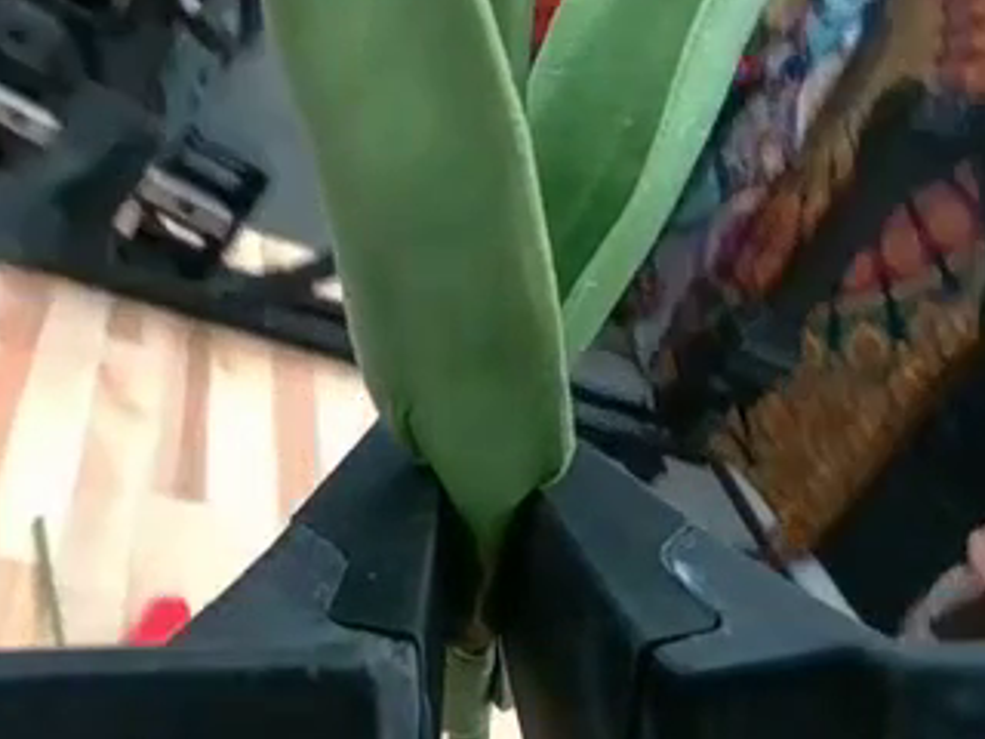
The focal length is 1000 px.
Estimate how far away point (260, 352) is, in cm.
84.1
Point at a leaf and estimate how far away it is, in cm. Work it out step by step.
Pixel: (380, 20)
Edge pixels: (311, 141), (509, 84)
Span in the image = sqrt((509 - 311)^2 + (141 - 84)^2) = 206 px
Actual span: about 1.7 cm
Depth = focal length * actual span / span in the image = 1000 * 1.7 / 206 = 8.3 cm
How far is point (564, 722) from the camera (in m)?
0.073
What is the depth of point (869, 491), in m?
2.456
